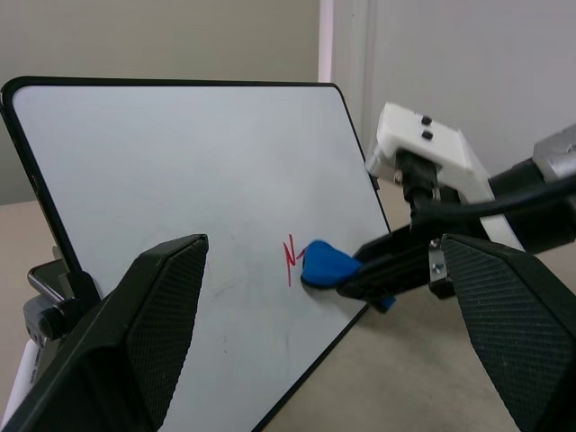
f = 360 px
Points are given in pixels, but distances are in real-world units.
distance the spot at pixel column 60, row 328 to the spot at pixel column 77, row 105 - 11 centimetres
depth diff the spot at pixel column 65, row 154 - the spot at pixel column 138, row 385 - 10 centimetres
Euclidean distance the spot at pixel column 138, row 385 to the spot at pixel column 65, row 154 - 14 centimetres
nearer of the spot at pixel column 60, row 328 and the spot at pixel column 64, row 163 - The spot at pixel column 60, row 328
